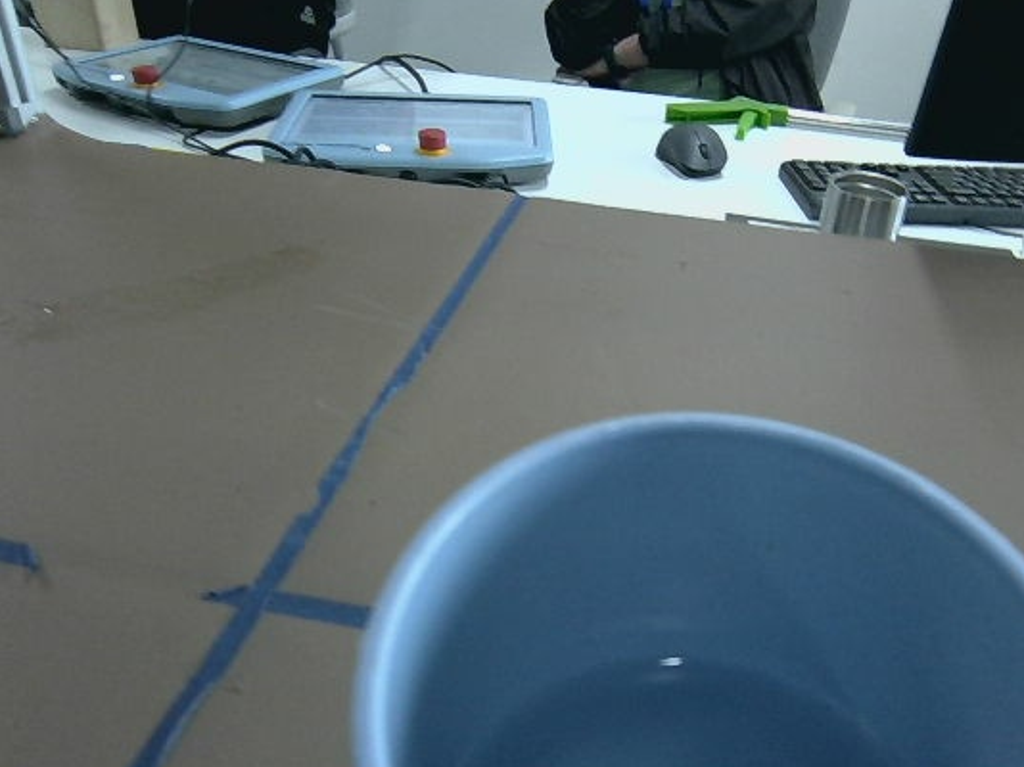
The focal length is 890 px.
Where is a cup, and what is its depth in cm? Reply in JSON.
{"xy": [863, 204], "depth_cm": 63.1}
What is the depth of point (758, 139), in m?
1.11
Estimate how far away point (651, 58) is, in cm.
164.6
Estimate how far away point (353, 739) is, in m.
0.27
